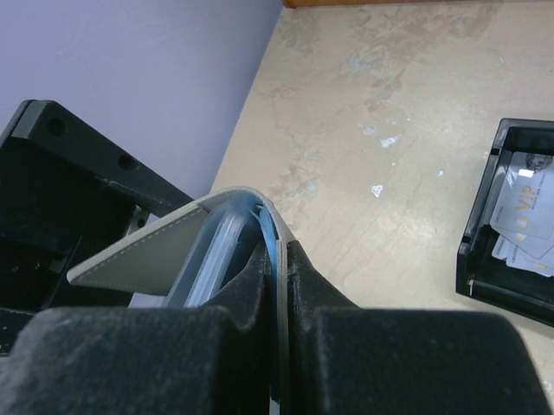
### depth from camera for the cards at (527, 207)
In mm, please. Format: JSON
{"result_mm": 348}

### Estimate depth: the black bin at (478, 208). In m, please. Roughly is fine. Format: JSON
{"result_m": 0.32}

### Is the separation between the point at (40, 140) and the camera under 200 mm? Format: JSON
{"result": true}

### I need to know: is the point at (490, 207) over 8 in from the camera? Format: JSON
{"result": true}

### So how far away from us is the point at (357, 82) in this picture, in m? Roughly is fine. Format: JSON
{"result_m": 0.53}

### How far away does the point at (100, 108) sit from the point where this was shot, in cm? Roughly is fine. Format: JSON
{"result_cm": 52}

